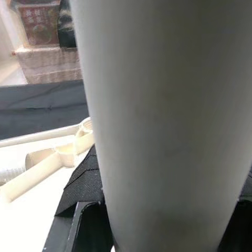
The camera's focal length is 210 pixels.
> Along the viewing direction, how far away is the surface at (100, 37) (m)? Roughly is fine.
Approximately 0.04 meters.
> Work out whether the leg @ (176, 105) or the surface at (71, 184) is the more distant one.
My answer is the surface at (71, 184).
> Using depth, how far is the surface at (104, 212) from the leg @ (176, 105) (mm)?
My estimate is 38 millimeters.
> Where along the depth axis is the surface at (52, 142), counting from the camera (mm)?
368 millimeters from the camera.
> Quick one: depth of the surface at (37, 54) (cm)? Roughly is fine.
The depth is 100 centimeters.
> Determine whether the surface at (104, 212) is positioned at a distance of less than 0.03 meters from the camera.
No.
